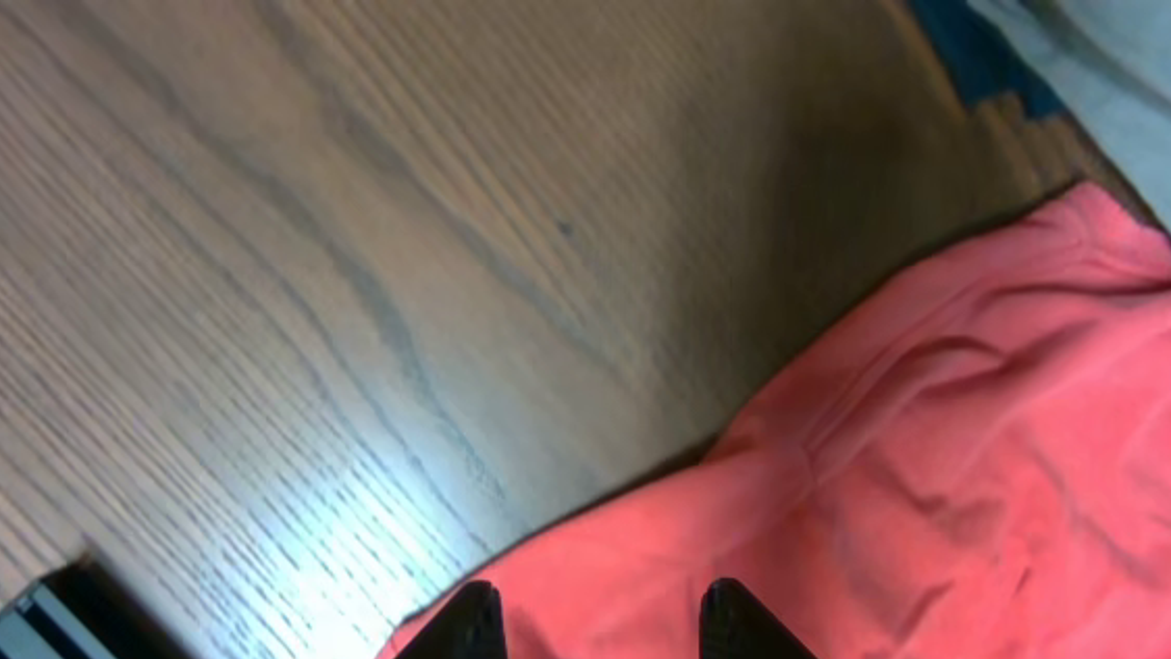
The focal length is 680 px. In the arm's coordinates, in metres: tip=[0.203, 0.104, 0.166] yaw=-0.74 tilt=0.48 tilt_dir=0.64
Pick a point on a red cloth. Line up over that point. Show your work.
Red cloth: pixel (976, 495)
Going straight down, the gripper lands at: (559, 463)
Offset right in the image ≈ 0.176 m
Offset up in the image ≈ -0.013 m
Image right, in the arm's axes = (cos(yaw), sin(yaw)) = (cos(-0.74), sin(-0.74)) = (0.738, -0.674)
Image up, in the arm's axes = (-sin(yaw), cos(yaw)) = (0.674, 0.738)
Move = offset right · image right + offset up · image up = 0.176 · (0.738, -0.674) + (-0.013) · (0.674, 0.738) = (0.121, -0.128) m
Target = tip + move = (0.203, 0.104) + (0.121, -0.128) = (0.324, -0.024) m
Distance to move = √(0.121² + (-0.128)²) = 0.176 m
Lined up before the move (within 0.02 m)? 0.176 ≥ 0.02, so no
